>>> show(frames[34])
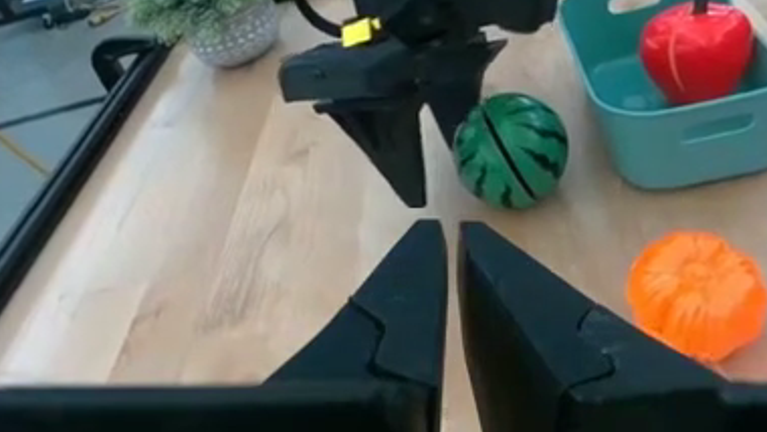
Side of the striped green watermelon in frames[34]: right.
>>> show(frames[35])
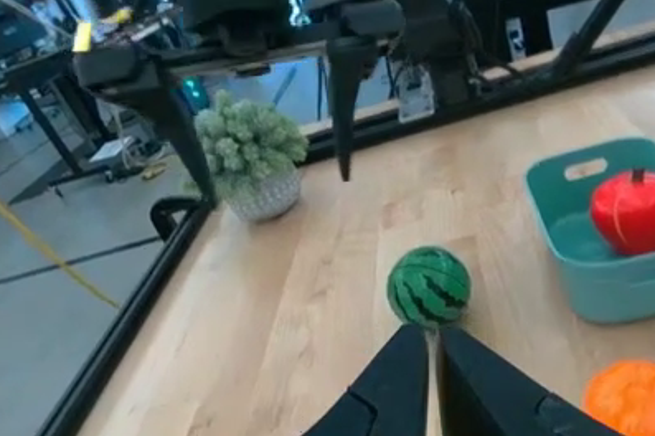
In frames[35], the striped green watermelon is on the right.
